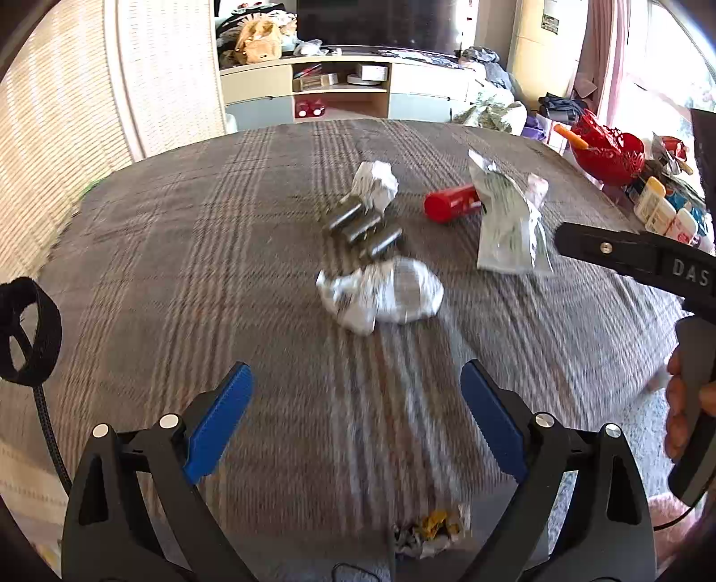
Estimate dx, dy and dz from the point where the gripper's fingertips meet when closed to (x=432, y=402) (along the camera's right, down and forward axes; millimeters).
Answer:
(41, 29, 11)

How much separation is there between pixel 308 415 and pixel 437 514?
89 millimetres

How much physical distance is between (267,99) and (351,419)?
1.489m

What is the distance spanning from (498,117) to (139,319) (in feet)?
5.514

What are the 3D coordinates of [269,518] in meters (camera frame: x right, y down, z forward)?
(-0.045, 0.116, 0.098)

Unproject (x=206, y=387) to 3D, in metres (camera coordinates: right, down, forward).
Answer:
(-0.092, 0.059, 0.140)

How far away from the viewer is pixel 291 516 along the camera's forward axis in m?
0.100

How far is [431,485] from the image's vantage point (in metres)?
0.112

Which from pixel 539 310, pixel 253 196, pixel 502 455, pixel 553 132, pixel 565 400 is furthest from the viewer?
pixel 553 132

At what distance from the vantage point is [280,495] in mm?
107

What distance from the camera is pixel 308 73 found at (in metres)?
1.104

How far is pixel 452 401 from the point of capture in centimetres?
14.2

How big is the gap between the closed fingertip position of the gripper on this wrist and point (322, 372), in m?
0.032

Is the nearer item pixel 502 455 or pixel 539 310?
pixel 502 455

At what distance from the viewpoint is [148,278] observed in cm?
19.0

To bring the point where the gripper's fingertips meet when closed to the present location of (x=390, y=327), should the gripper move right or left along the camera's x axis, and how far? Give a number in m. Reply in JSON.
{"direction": "right", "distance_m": 0.020}

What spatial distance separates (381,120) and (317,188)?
270 millimetres

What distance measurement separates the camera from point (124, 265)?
199 mm

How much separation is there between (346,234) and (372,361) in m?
0.099

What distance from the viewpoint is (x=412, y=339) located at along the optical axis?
0.167m

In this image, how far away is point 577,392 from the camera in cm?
13.9

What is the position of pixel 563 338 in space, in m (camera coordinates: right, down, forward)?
(0.157, 0.038, 0.167)

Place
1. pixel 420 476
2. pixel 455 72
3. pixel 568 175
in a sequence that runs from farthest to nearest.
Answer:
pixel 455 72
pixel 568 175
pixel 420 476

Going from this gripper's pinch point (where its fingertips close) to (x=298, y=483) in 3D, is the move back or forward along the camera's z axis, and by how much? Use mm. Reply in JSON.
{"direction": "back", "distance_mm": 19}

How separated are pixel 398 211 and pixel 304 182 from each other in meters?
0.108

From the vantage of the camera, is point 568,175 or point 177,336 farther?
point 568,175

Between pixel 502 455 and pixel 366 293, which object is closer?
pixel 502 455
